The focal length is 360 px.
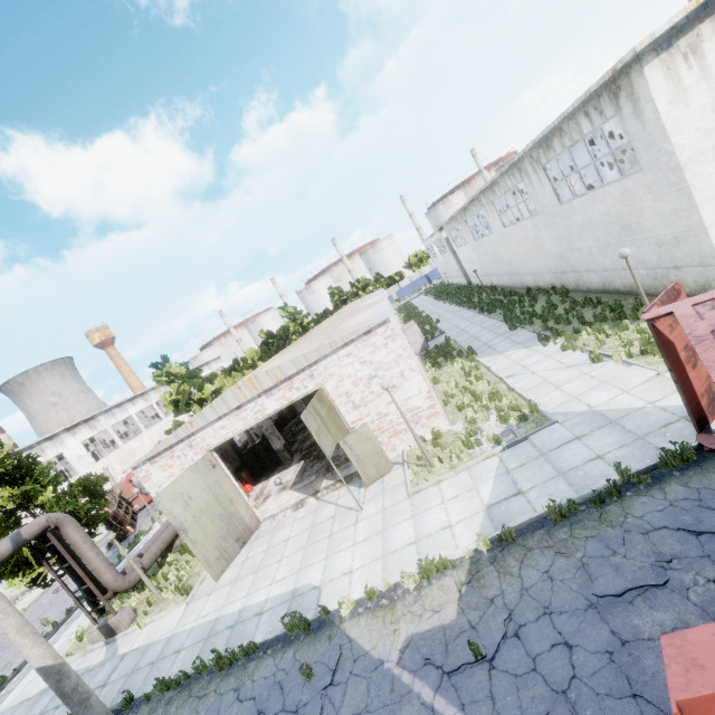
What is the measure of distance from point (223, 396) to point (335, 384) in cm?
441

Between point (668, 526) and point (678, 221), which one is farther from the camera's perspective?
point (678, 221)

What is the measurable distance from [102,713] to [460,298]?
119ft

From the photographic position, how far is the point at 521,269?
26.3 m

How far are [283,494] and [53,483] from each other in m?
9.71

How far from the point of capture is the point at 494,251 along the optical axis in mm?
29688

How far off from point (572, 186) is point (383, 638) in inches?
1852

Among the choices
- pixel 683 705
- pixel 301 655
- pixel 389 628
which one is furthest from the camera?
pixel 301 655

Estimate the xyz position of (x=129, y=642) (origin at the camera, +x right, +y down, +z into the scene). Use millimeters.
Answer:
(-8093, 10111, 12664)

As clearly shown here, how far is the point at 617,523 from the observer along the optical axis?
22.6 ft

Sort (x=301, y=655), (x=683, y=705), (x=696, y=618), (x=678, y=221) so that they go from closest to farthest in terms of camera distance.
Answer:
(x=683, y=705) → (x=696, y=618) → (x=301, y=655) → (x=678, y=221)

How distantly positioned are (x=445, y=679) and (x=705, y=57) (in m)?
16.5

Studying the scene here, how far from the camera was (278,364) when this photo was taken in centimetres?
1361

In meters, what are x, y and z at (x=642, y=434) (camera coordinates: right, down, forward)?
(6.81, 1.82, 8.52)

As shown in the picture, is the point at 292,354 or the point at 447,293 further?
the point at 447,293

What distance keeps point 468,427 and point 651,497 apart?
5.98m

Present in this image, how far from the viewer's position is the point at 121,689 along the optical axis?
10547 millimetres

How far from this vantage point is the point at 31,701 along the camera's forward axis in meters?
12.7

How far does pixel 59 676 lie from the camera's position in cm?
889

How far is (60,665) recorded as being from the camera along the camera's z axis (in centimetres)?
900

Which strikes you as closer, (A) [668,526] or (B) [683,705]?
(B) [683,705]

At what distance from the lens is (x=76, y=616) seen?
17562mm

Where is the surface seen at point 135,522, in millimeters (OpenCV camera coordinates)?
(-17660, 13122, 28469)
